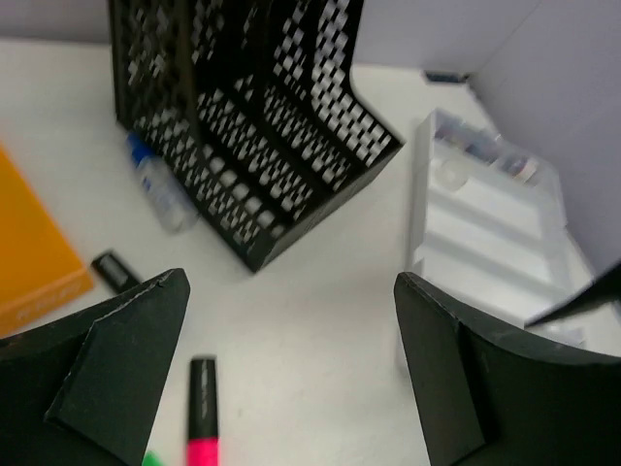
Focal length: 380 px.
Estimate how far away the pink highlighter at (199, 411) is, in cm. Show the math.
True size ≈ 2.6 cm
Edges: (188, 411), (217, 411)
Size in pixels = 217 − 188 = 29 px
Distance = focal length × true size / size in pixels = 380 × 2.6 / 29 = 34.1 cm
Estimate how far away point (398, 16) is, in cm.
64.4
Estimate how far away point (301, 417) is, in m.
0.381
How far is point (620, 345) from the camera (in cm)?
59.6
